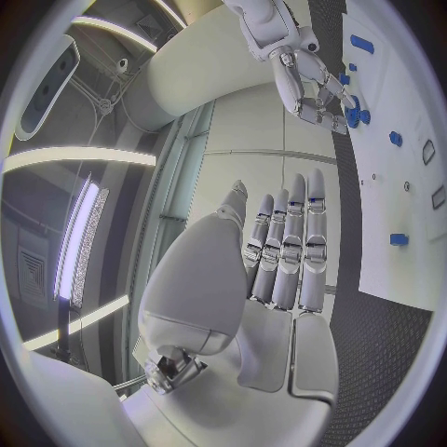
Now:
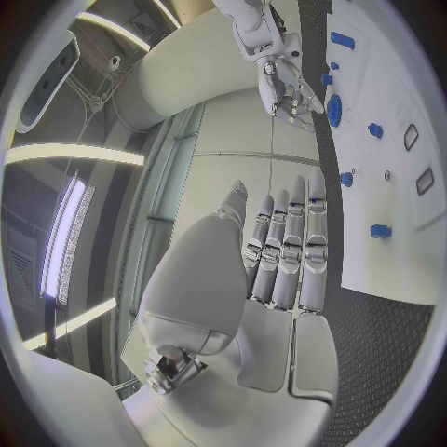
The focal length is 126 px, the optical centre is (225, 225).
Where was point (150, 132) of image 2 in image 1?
[160, 132]
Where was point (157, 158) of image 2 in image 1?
[168, 158]
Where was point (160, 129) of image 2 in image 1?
[170, 129]
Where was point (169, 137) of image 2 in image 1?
[180, 136]
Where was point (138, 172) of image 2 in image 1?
[149, 172]
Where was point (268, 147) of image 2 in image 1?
[280, 144]
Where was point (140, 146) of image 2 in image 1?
[151, 146]
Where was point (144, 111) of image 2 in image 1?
[154, 111]
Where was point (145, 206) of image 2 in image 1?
[157, 205]
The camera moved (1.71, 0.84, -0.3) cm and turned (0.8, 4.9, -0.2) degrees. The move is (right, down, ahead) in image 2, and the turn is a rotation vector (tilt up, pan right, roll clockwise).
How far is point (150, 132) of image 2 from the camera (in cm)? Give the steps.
Same point in image 1: (160, 132)
Lens distortion: too large to triangulate
Depth by eye ≈ 148.6 cm
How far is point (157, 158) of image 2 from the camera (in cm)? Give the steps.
Same point in image 1: (168, 158)
Lens distortion: too large to triangulate
Depth by eye ≈ 150.4 cm
